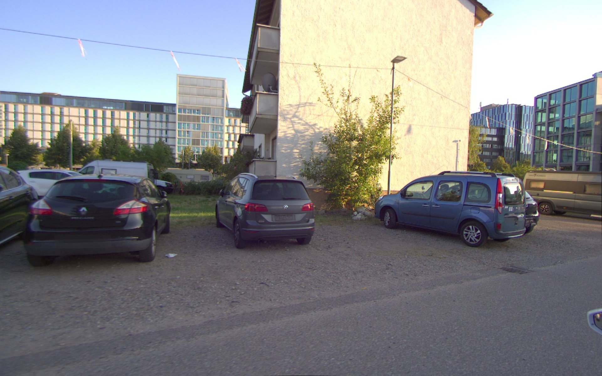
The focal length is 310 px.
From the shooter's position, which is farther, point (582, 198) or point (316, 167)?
point (582, 198)

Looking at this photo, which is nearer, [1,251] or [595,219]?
[1,251]

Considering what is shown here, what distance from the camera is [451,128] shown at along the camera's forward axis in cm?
1554

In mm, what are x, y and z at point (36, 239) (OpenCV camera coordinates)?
(-3722, 659, 4305)

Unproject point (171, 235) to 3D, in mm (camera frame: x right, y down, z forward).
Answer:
(-3168, 1037, 7391)

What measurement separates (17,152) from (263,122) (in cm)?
8366

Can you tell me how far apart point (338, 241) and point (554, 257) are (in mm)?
4850

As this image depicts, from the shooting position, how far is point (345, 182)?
12640mm

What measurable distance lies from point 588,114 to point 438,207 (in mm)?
85202

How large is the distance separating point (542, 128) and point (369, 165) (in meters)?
90.0

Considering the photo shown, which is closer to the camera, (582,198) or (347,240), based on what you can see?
(347,240)

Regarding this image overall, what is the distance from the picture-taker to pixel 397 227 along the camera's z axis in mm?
9647

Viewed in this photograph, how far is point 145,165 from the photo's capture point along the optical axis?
21.9 meters

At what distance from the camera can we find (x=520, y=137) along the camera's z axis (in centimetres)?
1640

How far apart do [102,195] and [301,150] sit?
9671mm

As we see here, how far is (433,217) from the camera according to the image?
28.5 feet

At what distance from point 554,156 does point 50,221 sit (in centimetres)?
9698

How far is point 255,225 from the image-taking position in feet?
20.3

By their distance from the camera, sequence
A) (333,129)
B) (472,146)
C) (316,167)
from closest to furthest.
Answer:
(333,129), (316,167), (472,146)

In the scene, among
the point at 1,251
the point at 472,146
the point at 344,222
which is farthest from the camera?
the point at 472,146

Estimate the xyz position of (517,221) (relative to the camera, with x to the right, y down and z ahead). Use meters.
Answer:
(5.54, 0.78, 7.97)

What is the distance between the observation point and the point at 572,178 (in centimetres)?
1711

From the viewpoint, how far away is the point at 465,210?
314 inches
